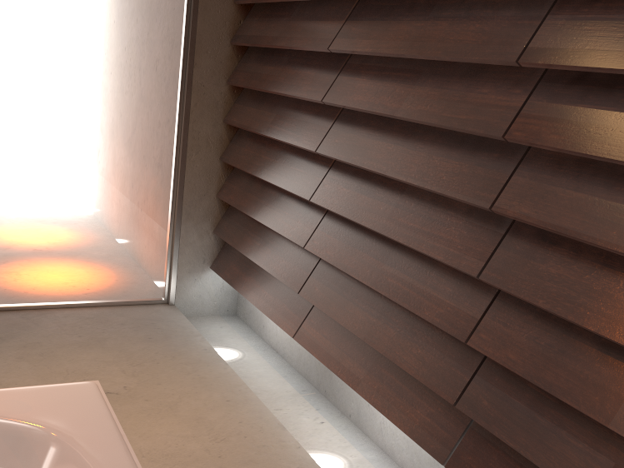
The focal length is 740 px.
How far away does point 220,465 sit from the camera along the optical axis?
92.7 inches

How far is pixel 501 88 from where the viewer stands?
204 cm

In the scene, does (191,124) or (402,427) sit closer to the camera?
(402,427)

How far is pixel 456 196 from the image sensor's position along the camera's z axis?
6.88 ft

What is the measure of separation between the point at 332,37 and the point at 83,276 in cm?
171

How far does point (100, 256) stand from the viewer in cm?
356

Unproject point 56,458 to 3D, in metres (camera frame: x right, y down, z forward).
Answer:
(-0.51, 0.45, 1.44)

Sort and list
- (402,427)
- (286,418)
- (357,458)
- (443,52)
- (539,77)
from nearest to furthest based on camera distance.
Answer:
(539,77)
(443,52)
(402,427)
(357,458)
(286,418)

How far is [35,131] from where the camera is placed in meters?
3.28

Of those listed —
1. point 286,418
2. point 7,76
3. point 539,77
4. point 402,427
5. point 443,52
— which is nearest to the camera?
point 539,77

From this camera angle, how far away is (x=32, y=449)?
1.47m

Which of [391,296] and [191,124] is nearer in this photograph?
[391,296]

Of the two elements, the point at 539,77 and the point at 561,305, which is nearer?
the point at 561,305

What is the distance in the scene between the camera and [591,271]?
69.7 inches

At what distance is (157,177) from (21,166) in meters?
0.64

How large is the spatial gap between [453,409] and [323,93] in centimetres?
125

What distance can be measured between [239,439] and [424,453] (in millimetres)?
630

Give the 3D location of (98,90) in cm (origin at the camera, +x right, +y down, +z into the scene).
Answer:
(-98, -66, 336)

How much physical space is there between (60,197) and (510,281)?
2.26 m

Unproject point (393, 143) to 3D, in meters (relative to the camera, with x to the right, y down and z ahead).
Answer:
(0.27, -0.30, 2.46)

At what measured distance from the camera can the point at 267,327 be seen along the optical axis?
3.62 metres

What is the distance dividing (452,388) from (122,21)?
2.24 m

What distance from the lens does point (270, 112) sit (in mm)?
3283
